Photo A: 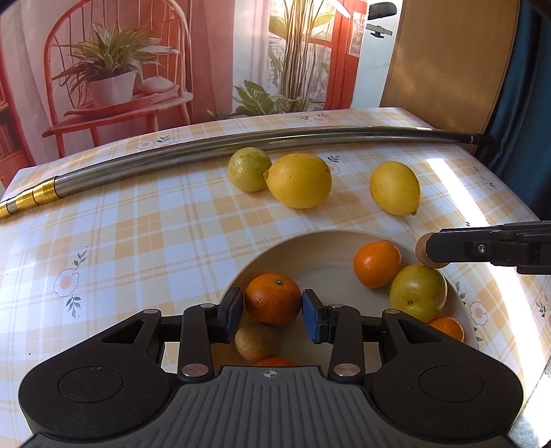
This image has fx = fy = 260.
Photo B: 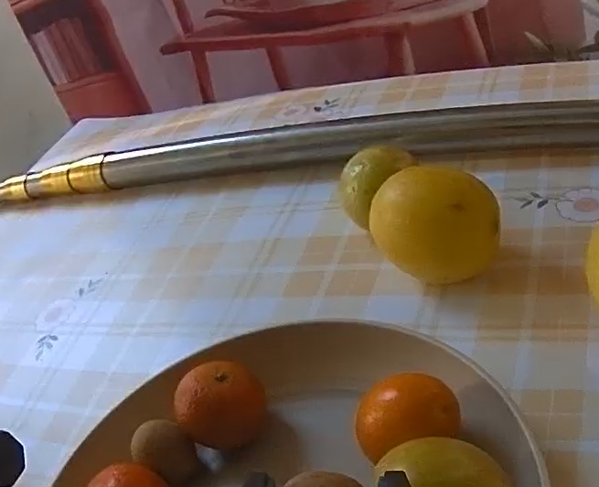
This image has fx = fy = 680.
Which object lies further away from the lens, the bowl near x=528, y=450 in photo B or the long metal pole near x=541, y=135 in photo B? the long metal pole
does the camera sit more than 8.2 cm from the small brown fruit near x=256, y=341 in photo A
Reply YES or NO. YES
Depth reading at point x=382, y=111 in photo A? 51.6 cm
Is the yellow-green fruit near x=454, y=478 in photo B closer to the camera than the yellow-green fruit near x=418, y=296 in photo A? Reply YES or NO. NO
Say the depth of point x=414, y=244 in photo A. 23.9 cm
